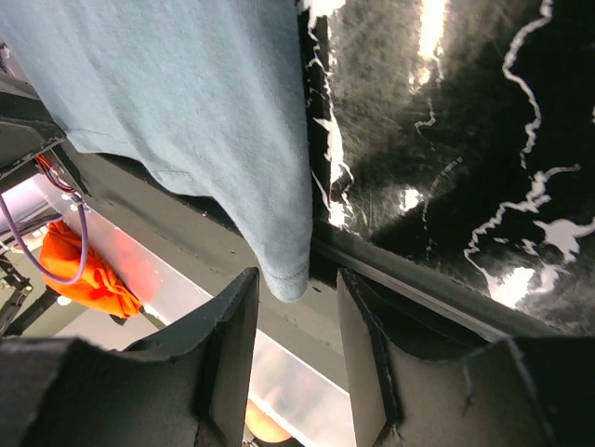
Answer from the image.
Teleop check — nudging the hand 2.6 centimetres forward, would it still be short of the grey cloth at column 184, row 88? yes
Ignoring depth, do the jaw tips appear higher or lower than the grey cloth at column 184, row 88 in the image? The jaw tips are lower in the image.
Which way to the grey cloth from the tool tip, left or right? I'm going with left.
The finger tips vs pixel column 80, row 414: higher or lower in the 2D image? The finger tips are higher in the 2D image.
